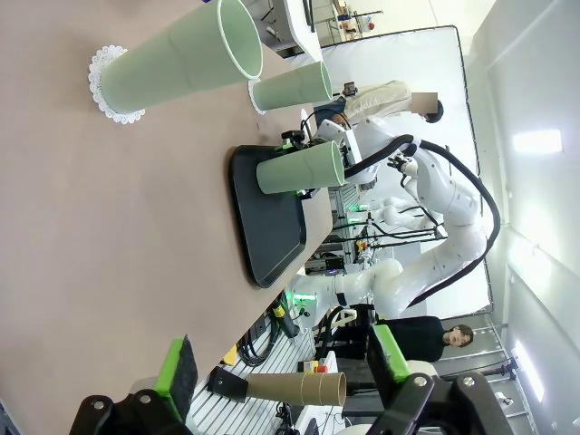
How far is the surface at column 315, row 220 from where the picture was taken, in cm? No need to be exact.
Roughly 108 cm.
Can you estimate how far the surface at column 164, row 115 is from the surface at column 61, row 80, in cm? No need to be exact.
Roughly 17 cm.
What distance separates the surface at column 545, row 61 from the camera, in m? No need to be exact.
Roughly 2.28 m.
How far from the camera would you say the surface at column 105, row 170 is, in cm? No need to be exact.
Roughly 29 cm.
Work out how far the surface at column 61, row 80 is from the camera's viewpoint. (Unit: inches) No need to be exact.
Roughly 9 in.
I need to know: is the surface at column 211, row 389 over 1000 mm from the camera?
No.
